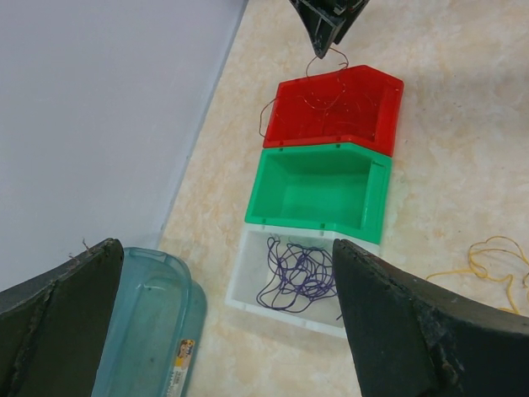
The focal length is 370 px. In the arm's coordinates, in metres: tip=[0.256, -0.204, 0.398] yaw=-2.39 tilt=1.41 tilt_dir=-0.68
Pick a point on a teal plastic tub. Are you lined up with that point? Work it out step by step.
Teal plastic tub: at (320, 190)
Spot straight below the gripper: (441, 342)
Gap right in the image ≈ -0.112 m
Gap up in the image ≈ 0.230 m
Image right, in the arm's axes = (cos(yaw), sin(yaw)) = (cos(-2.39), sin(-2.39)) = (-0.731, -0.683)
Image up, in the arm's axes = (-sin(yaw), cos(yaw)) = (0.683, -0.731)
Move = gap right × image right + gap up × image up = -0.112 × (-0.731, -0.683) + 0.230 × (0.683, -0.731) = (0.239, -0.092) m
Goal = tip + move = (0.256, -0.204) + (0.239, -0.092) = (0.495, -0.296) m
Length of the move = √(0.239² + (-0.092)²) = 0.256 m
Lined up (within 0.02 m)? 0.256 ≥ 0.02, so no
